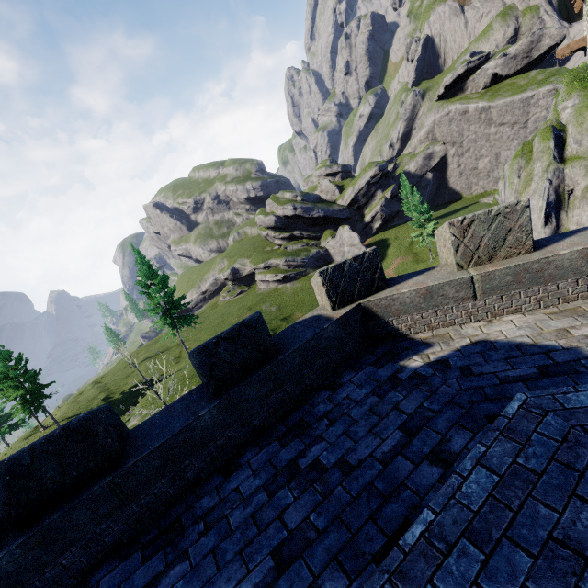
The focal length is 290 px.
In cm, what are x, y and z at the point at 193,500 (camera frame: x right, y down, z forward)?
(-154, 315, 450)

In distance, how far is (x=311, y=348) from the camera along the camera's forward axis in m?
5.65

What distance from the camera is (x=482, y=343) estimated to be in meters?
5.32

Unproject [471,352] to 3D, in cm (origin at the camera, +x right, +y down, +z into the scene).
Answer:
(316, 104, 522)

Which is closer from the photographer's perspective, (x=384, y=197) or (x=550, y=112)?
(x=550, y=112)

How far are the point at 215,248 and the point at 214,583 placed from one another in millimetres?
78230

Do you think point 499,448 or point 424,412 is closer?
point 499,448

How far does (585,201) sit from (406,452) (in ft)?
82.2

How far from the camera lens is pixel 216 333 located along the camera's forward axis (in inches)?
1797

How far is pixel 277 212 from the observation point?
58281 millimetres

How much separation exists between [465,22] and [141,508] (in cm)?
9921

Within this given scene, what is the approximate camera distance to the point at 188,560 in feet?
12.3

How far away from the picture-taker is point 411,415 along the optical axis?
14.8ft

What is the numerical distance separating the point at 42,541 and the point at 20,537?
0.25 meters

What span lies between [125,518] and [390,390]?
447cm

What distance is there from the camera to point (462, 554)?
2.05 m

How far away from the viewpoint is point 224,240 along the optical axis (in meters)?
78.1

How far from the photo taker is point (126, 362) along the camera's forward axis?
162 feet

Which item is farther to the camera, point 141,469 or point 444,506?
point 141,469

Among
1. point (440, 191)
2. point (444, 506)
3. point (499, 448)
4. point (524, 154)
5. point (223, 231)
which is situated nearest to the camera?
point (444, 506)

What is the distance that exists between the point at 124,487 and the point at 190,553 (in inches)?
50.3

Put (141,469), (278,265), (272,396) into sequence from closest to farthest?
(141,469) < (272,396) < (278,265)

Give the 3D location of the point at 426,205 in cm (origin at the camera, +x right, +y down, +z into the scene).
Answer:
(1880, -1255, 4162)
